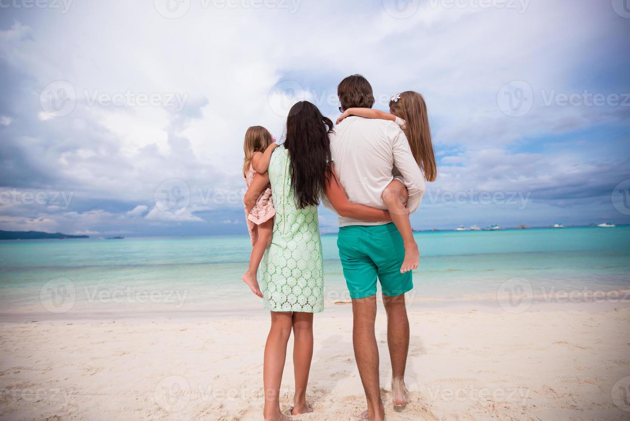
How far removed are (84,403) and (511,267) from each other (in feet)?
46.8

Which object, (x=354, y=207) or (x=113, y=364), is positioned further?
(x=113, y=364)

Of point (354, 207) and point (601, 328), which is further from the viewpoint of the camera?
point (601, 328)

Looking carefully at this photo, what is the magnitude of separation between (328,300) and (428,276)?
5.53 meters

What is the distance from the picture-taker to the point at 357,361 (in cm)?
231

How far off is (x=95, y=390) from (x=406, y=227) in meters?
3.25

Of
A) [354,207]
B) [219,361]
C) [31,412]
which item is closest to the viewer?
[354,207]

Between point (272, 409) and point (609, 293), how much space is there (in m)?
9.39

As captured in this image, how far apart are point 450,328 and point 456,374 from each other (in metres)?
1.85

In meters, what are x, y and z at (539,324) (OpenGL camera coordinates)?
(3.44, -1.75, -5.02)

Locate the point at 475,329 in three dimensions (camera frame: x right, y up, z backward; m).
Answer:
(2.40, -1.78, -4.91)

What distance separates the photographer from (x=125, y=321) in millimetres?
6227

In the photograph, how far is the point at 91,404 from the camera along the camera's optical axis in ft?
9.20

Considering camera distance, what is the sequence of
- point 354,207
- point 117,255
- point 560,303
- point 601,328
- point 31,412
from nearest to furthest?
1. point 354,207
2. point 31,412
3. point 601,328
4. point 560,303
5. point 117,255

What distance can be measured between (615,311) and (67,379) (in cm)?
839

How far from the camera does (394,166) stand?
2.40m

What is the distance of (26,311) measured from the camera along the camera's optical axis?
763 centimetres

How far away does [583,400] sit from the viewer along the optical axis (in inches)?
103

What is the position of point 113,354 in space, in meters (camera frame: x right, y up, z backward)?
(-2.59, -1.85, -4.21)

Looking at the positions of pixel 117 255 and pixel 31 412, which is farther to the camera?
pixel 117 255

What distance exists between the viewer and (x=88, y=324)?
5914 millimetres

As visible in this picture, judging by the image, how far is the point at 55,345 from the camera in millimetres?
4648

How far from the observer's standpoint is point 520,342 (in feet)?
13.7
